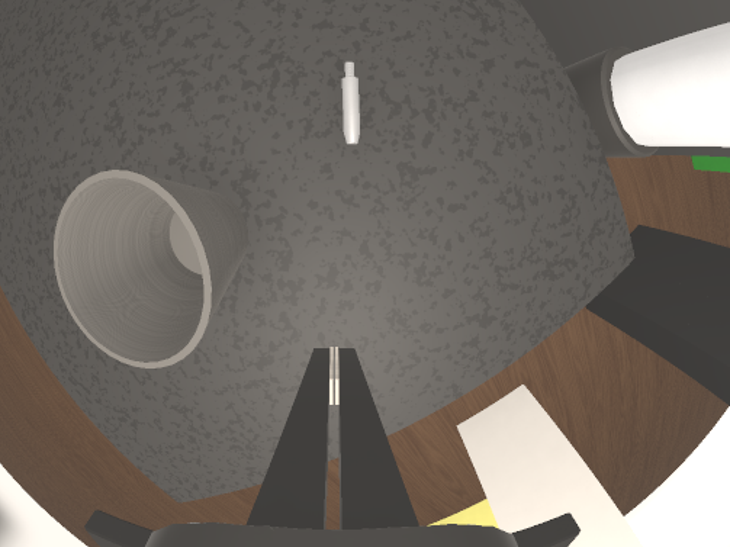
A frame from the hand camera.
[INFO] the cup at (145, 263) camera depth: 158mm
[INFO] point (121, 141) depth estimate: 164mm
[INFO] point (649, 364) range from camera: 1359mm
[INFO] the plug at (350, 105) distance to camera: 165mm
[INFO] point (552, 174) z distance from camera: 195mm
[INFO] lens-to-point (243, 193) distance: 183mm
